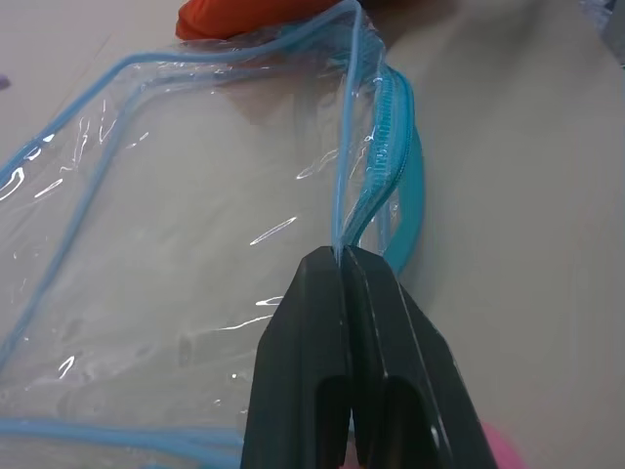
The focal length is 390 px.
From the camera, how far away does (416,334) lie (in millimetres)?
64

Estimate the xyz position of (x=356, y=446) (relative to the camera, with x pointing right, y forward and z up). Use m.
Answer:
(0.008, 0.066, -0.037)

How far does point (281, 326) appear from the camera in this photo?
2.62 inches

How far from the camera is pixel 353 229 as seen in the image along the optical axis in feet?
0.302

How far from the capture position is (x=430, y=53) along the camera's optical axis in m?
0.257

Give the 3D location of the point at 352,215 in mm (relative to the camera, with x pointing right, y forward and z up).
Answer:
(10, 93, 5)

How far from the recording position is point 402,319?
66 millimetres

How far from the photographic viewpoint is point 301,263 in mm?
81

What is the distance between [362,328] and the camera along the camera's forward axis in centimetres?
6.7

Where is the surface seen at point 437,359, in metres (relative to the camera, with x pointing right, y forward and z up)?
(0.020, 0.062, -0.020)

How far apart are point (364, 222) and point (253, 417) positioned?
0.052m

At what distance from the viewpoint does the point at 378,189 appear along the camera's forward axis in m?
0.094

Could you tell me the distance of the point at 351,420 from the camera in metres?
0.067
